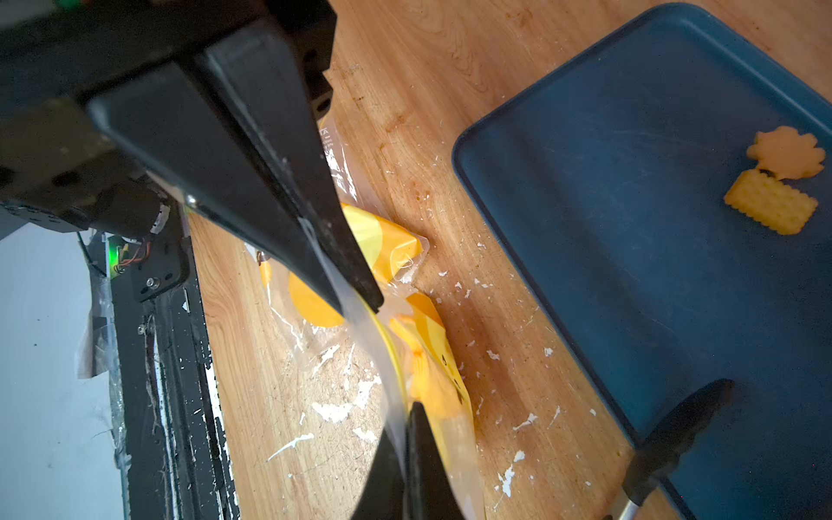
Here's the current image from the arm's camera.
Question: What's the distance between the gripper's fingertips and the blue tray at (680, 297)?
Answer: around 25.7 cm

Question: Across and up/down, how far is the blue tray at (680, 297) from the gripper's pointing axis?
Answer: 21.6 cm right / 4.4 cm down

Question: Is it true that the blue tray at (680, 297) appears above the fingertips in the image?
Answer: yes

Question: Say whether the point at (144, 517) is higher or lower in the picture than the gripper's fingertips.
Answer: lower

